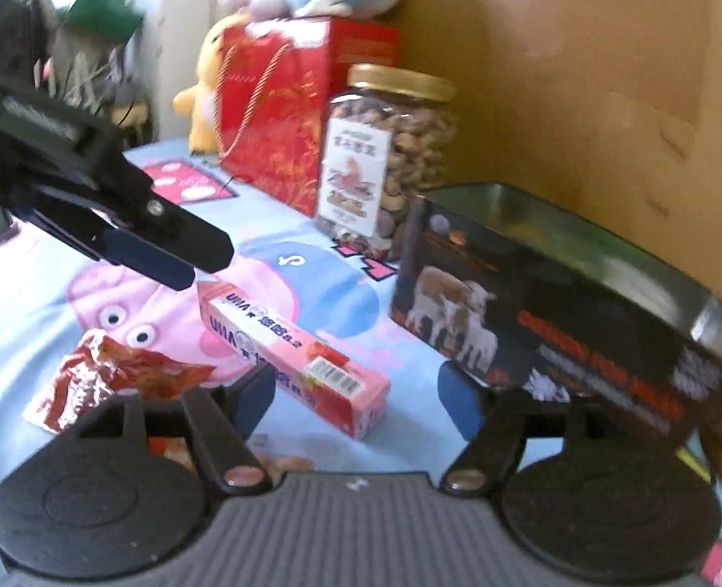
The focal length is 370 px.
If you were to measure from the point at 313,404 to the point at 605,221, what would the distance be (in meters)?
0.285

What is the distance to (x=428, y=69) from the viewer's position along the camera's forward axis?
1.120 feet

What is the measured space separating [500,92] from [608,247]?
0.184m

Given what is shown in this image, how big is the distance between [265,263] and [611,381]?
0.235 m

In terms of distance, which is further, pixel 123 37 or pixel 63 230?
pixel 123 37

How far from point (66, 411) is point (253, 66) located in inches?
14.04

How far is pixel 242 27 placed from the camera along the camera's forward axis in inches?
12.67

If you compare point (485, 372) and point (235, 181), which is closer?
point (485, 372)

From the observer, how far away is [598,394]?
14.8 cm

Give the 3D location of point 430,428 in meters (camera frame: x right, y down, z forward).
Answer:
(0.033, 0.063, 0.166)

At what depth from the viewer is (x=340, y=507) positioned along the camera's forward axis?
51 millimetres

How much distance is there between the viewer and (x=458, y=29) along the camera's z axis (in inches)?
11.78

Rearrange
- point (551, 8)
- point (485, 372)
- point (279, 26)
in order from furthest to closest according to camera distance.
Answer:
point (279, 26) > point (551, 8) > point (485, 372)

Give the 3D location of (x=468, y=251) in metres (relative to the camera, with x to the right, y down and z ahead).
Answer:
(0.054, -0.021, 0.182)

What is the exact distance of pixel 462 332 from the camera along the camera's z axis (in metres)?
0.198

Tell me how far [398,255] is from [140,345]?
0.206 meters

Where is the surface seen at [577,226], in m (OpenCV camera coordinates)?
(0.155, -0.046, 0.232)

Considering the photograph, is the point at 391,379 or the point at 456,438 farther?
the point at 391,379

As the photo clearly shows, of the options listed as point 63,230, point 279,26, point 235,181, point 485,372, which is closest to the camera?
point 63,230

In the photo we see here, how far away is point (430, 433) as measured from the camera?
164mm

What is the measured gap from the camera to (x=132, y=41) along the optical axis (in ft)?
1.983

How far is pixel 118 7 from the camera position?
49.3 centimetres

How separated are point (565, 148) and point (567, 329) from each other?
21.0 centimetres
